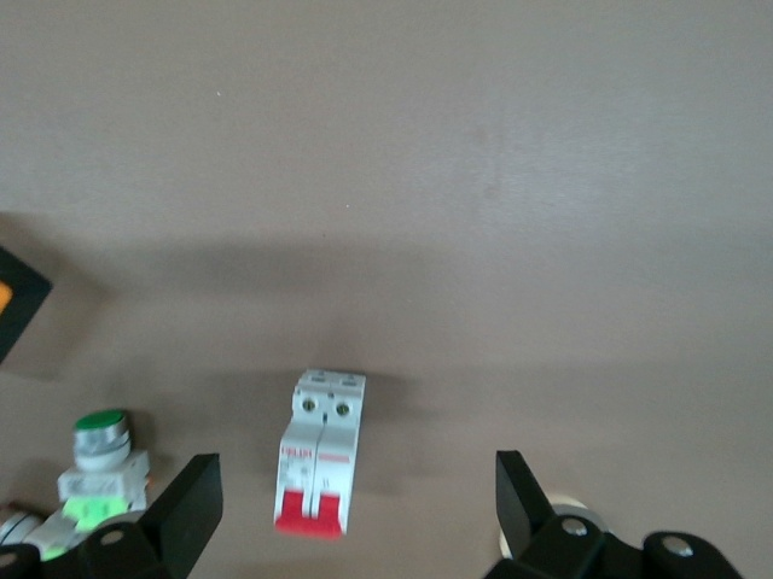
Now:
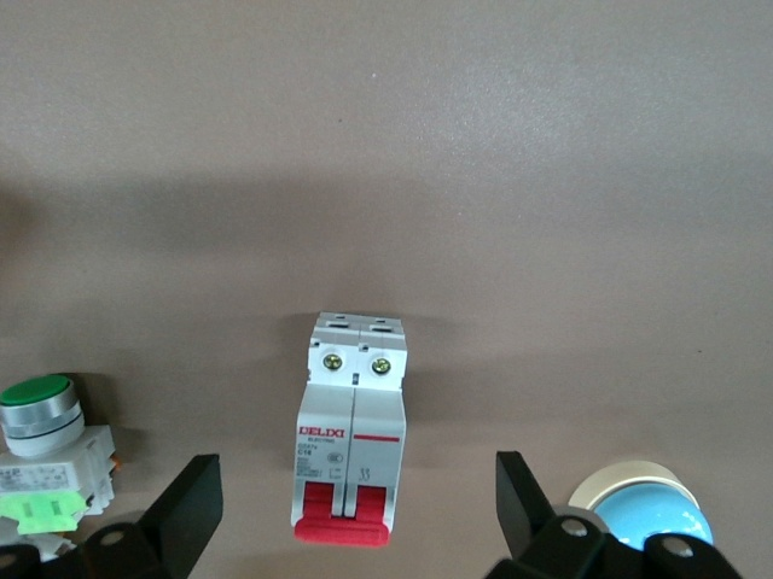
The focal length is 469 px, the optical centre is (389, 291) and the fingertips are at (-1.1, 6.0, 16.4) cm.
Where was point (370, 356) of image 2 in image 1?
[335, 401]
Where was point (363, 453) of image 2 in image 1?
[325, 468]
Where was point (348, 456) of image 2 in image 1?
[314, 471]
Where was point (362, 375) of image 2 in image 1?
[329, 415]
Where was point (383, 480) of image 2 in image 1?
[338, 489]
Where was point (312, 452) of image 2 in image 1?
[289, 467]
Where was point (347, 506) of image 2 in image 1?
[312, 507]
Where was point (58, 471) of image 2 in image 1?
[110, 482]
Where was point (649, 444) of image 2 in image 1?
[564, 480]
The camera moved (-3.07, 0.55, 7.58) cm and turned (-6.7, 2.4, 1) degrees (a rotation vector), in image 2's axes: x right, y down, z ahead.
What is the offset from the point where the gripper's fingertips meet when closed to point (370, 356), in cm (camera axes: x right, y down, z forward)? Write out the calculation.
Same point in image 1: (335, 401)
Lens distortion: small
With the camera's turn undone = (335, 401) rotated by (6.7, -2.4, -1) degrees = (318, 346)
Disparity in x = 318 - 370 = -52 px
Pixels from centre = 318 - 389 = -71 px
Depth = (focal length · move right - pixels from centre · move ahead) / disparity = (469 · (-3.07) - (-71) · 7.58) / (-52) = (-1439.83 - (-538.18)) / (-52) = -901.65 / (-52) = 17.3 cm
Right of the camera = (x - centre x) · depth / focal length = (370 - 389) · 17.3 / 469 = -0.7 cm
Down from the camera = (y - centre y) · depth / focal length = (356 - 291) · 17.3 / 469 = 2.4 cm
From the fingertips = (right, down, depth) - fingertips = (-0.7, 2.4, 17.3) - (-1.1, 6.0, 16.4) = (0.4, -3.6, 0.9) cm
Between the fingers? no
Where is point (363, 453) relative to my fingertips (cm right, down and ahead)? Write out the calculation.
Same point in image 1: (325, 468)
Lens distortion: small
With the camera's turn undone = (325, 468) rotated by (6.7, -2.4, -1) degrees = (310, 410)
Disparity in x = 310 - 363 = -53 px
Pixels from centre = 310 - 389 = -79 px
Depth = (focal length · move right - pixels from centre · move ahead) / disparity = (469 · (-3.07) - (-79) · 7.58) / (-53) = (-1439.83 - (-598.82)) / (-53) = -841.01 / (-53) = 15.9 cm
Right of the camera = (x - centre x) · depth / focal length = (363 - 389) · 15.9 / 469 = -0.9 cm
Down from the camera = (y - centre y) · depth / focal length = (453 - 291) · 15.9 / 469 = 5.5 cm
From the fingertips = (right, down, depth) - fingertips = (-0.9, 5.5, 15.9) - (-1.1, 6.0, 16.4) = (0.2, -0.5, -0.5) cm
Between the fingers? yes
